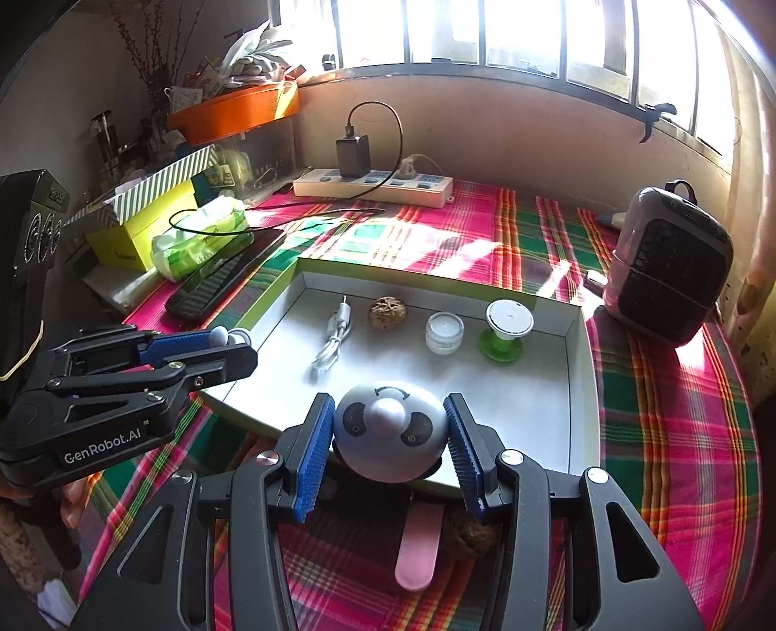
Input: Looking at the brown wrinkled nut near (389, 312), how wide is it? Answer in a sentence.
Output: The brown wrinkled nut near (389, 312) has a width of 2.9 centimeters.
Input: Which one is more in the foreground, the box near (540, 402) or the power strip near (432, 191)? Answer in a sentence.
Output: Of the box near (540, 402) and the power strip near (432, 191), the camera is closer to the box.
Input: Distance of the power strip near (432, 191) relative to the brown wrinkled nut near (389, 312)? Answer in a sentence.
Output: Between the brown wrinkled nut near (389, 312) and the power strip near (432, 191), the distance is 24.2 centimeters.
